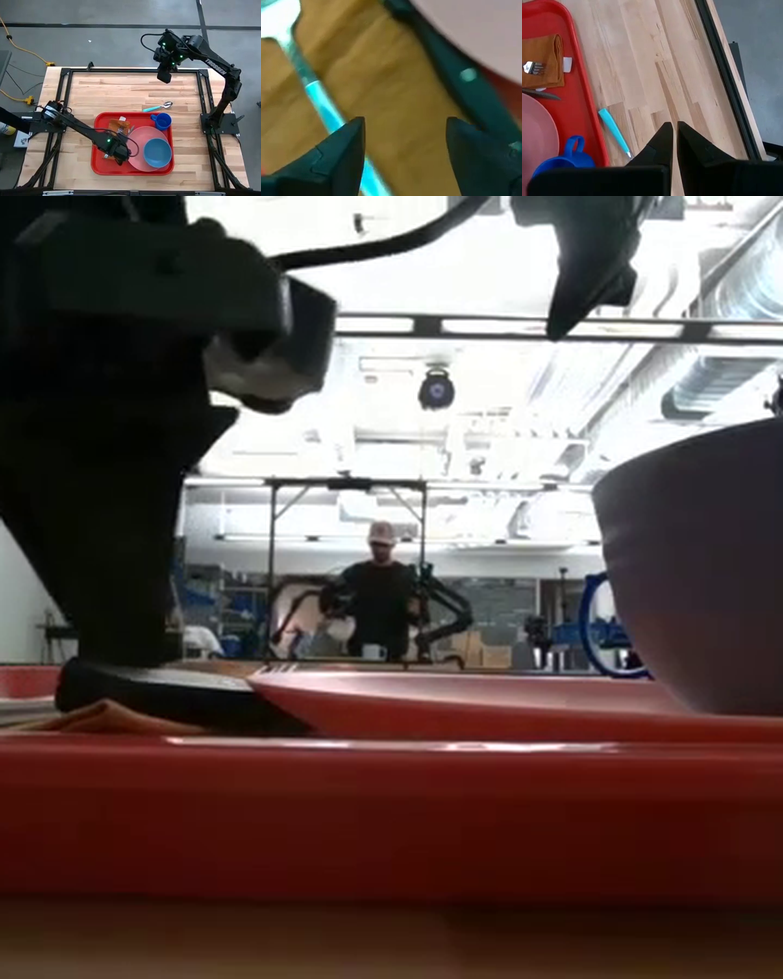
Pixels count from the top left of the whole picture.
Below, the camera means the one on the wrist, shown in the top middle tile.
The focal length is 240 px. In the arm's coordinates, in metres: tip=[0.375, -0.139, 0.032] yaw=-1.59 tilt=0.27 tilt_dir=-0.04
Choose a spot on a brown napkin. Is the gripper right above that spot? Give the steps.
Brown napkin: at (370, 63)
Going straight down, the gripper lands at: (407, 122)
Offset right in the picture ≈ -0.018 m
Offset up in the picture ≈ 0.031 m
Picture right, in the arm's axes = (cos(yaw), sin(yaw)) = (cos(-1.59), sin(-1.59)) = (-0.019, -1.000)
Picture up, in the arm's axes = (-sin(yaw), cos(yaw)) = (1.000, -0.019)
Move = offset right × picture right + offset up × picture up = -0.018 × (-0.019, -1.000) + 0.031 × (1.000, -0.019) = (0.031, 0.017) m
Target = tip + move = (0.375, -0.139) + (0.031, 0.017) = (0.406, -0.122) m
Length of the move = √(0.031² + 0.017²) = 0.035 m
Lined up (within 0.02 m)? 0.035 ≥ 0.02, so no
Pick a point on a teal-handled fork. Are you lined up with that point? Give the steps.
Teal-handled fork: at (288, 33)
Going straight down, the gripper lands at: (407, 122)
Offset right in the picture ≈ -0.058 m
Offset up in the picture ≈ 0.045 m
Picture right, in the arm's axes = (cos(yaw), sin(yaw)) = (cos(-1.59), sin(-1.59)) = (-0.019, -1.000)
Picture up, in the arm's axes = (-sin(yaw), cos(yaw)) = (1.000, -0.019)
Move = offset right × picture right + offset up × picture up = -0.058 × (-0.019, -1.000) + 0.045 × (1.000, -0.019) = (0.046, 0.057) m
Target = tip + move = (0.375, -0.139) + (0.046, 0.057) = (0.421, -0.082) m
Length of the move = √(0.046² + 0.057²) = 0.073 m
Lined up (within 0.02 m)? 0.073 ≥ 0.02, so no
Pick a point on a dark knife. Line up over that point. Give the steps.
Dark knife: at (461, 78)
Going straight down, the gripper lands at: (407, 122)
Offset right in the picture ≈ 0.024 m
Offset up in the picture ≈ 0.023 m
Picture right, in the arm's axes = (cos(yaw), sin(yaw)) = (cos(-1.59), sin(-1.59)) = (-0.019, -1.000)
Picture up, in the arm's axes = (-sin(yaw), cos(yaw)) = (1.000, -0.019)
Move = offset right × picture right + offset up × picture up = 0.024 × (-0.019, -1.000) + 0.023 × (1.000, -0.019) = (0.023, -0.024) m
Target = tip + move = (0.375, -0.139) + (0.023, -0.024) = (0.398, -0.163) m
Length of the move = √(0.023² + (-0.024)²) = 0.033 m
Lined up before the move (within 0.02 m)? 0.033 ≥ 0.02, so no
